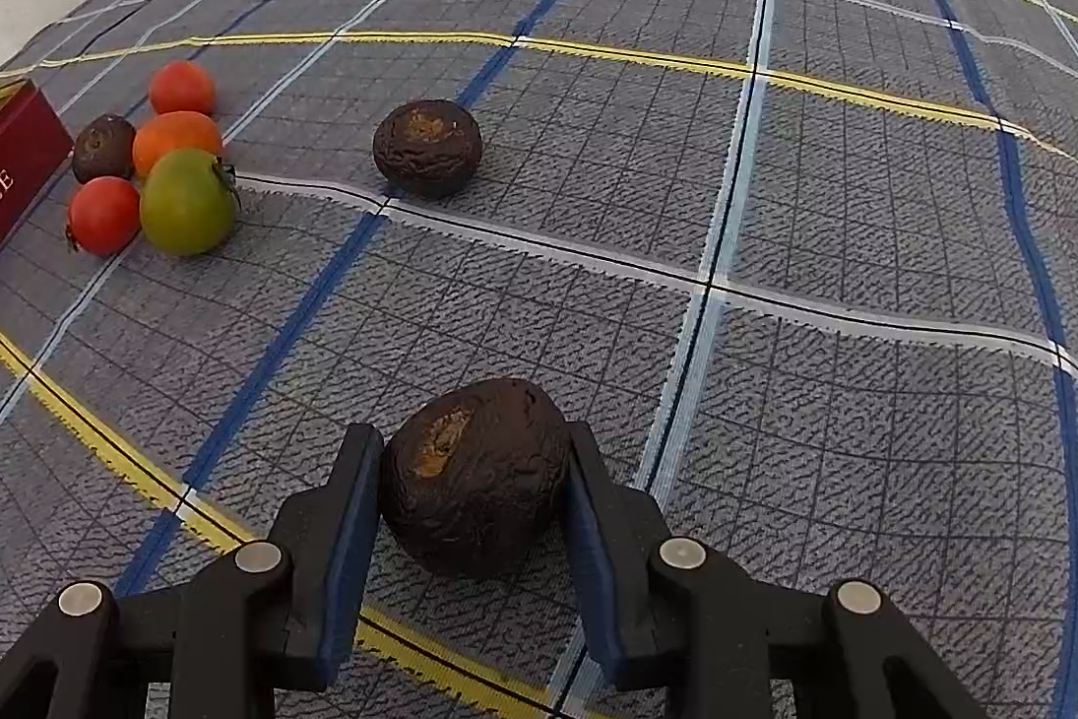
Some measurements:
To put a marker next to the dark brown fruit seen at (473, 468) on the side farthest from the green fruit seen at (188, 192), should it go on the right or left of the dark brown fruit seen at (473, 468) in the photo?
Right.

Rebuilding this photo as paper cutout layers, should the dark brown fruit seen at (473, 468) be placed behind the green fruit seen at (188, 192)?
No.

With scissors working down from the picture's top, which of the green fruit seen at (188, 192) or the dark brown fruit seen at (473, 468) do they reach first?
The green fruit.

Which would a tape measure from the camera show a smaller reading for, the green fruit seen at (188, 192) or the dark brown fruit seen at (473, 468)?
The dark brown fruit.

